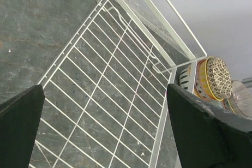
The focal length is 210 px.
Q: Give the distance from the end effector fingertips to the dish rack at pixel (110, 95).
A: 11.6 in
